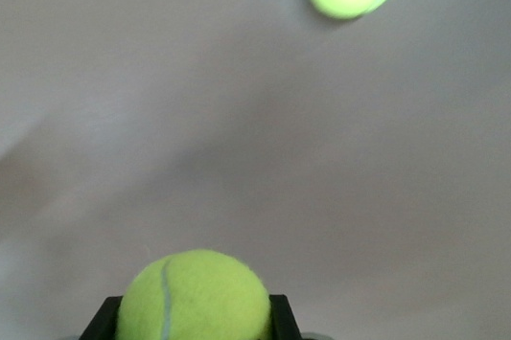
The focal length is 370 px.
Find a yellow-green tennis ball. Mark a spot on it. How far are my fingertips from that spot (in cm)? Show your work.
Where the fingertips would meet: pixel (196, 310), depth ~ 16.4 cm
Yellow-green tennis ball: pixel (194, 323), depth ~ 11.8 cm
Ahead = object depth - fingertip depth = 11.8 - 16.4 = -4.6 cm
Right of the fingertips ~ 0.2 cm
Down from the fingertips ~ -1.3 cm
Distance = sqrt(ahead**2 + right**2 + down**2) = sqrt((-4.6)**2 + 0.2**2 + (-1.3)**2) = 4.8 cm
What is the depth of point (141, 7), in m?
0.34
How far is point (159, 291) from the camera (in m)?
0.13
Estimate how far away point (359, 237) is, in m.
0.39
